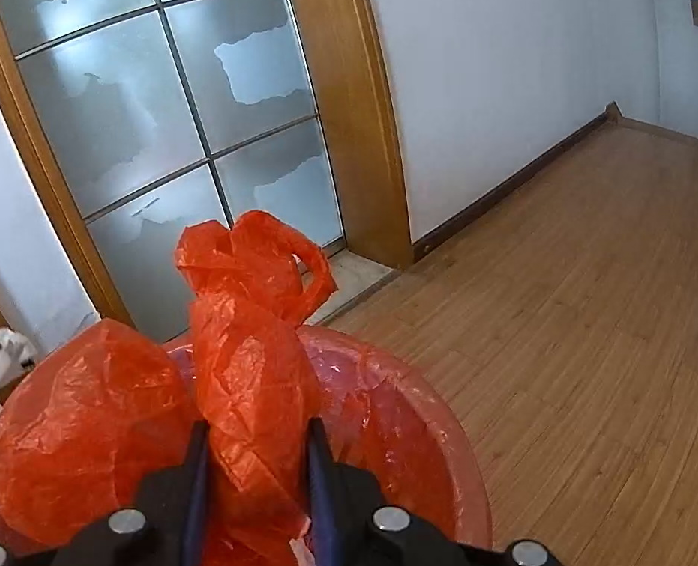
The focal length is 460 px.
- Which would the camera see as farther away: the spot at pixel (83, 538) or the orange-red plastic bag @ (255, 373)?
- The orange-red plastic bag @ (255, 373).
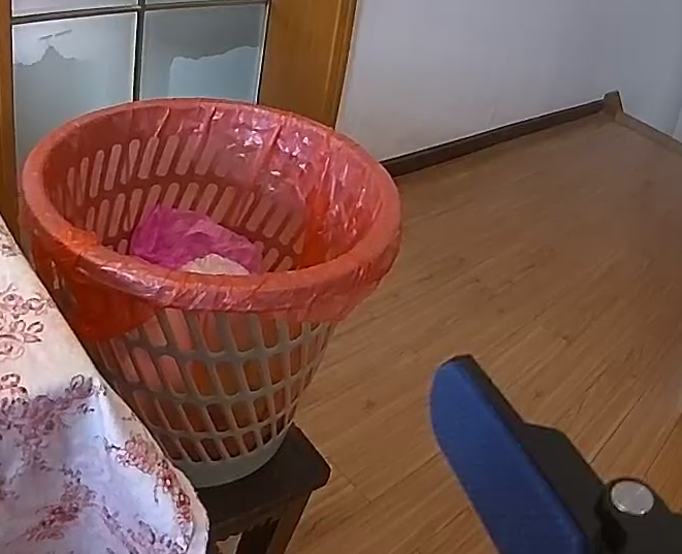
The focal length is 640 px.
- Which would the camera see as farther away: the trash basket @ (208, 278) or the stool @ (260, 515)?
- The stool.
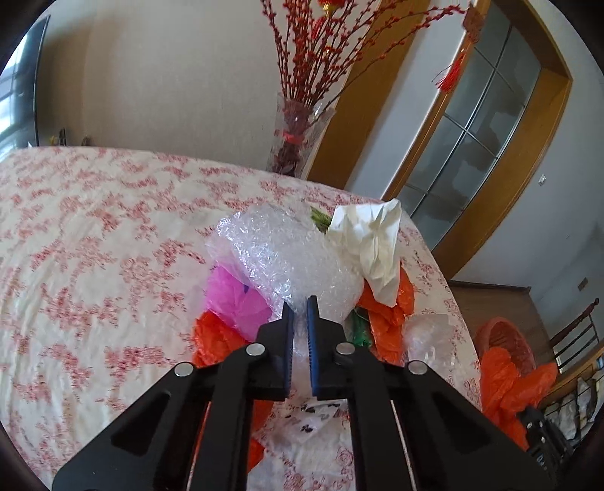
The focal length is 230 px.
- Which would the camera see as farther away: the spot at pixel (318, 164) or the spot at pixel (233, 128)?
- The spot at pixel (318, 164).
